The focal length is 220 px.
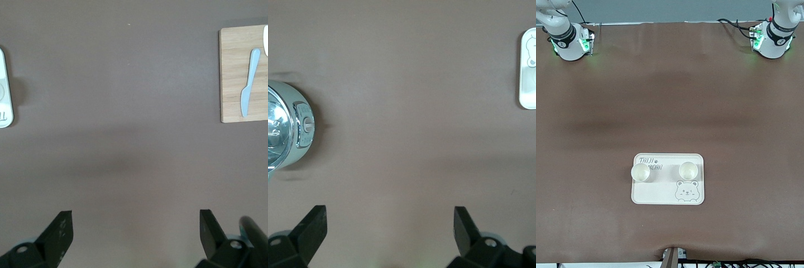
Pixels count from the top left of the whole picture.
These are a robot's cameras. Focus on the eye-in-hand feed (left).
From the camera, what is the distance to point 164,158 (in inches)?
23.57

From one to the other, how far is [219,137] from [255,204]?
0.228m

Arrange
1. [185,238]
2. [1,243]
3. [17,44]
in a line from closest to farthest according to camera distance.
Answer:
1. [17,44]
2. [185,238]
3. [1,243]

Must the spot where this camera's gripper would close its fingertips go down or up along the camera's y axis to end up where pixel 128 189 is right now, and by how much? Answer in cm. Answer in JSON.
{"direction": "down", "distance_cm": 9.9}

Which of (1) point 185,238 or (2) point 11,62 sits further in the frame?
(1) point 185,238

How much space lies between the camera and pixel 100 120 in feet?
1.962

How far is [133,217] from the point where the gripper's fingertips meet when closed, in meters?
0.509

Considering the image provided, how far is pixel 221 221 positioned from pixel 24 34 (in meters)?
0.745

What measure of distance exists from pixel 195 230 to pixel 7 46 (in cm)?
72.8

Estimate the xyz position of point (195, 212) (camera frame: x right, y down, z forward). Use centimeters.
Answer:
(17.9, 23.1, 61.7)

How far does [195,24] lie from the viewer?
53.6 centimetres

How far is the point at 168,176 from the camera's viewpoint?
606mm

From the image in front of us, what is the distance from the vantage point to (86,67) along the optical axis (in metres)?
0.578

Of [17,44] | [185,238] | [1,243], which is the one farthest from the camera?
[1,243]

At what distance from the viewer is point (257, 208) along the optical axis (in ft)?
1.963

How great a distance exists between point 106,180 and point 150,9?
46.8cm

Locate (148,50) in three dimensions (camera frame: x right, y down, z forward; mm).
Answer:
(39, -216, 556)

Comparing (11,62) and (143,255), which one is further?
(143,255)

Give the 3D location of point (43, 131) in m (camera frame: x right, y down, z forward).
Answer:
(-0.250, -0.007, 0.617)

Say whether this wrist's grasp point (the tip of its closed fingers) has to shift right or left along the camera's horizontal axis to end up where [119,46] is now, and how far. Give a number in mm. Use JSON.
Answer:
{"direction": "left", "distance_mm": 38}

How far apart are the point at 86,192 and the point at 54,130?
199mm

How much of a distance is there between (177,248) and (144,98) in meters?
0.457

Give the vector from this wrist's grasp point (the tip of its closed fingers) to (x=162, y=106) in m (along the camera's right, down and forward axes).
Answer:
(0.074, -0.133, 0.412)

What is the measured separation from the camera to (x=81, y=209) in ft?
2.120

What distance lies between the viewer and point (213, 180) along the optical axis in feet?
1.956

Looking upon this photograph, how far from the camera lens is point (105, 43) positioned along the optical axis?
56.3 centimetres
